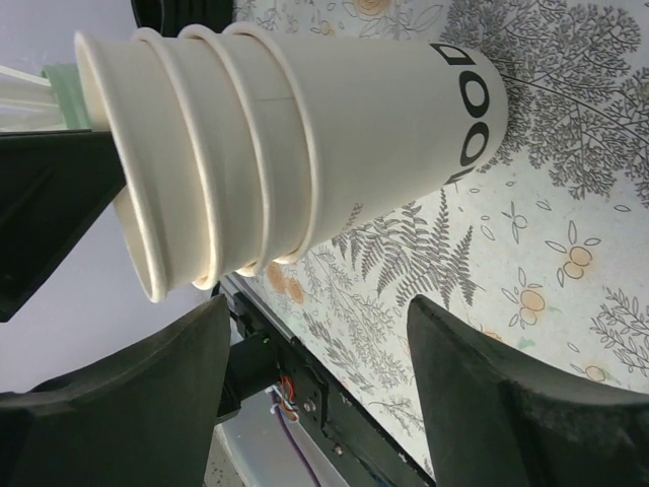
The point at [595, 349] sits 20 centimetres from the camera.
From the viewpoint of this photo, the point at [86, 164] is 17 centimetres away.
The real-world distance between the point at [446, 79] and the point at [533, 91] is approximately 5 centimetres.
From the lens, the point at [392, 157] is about 15 centimetres away.
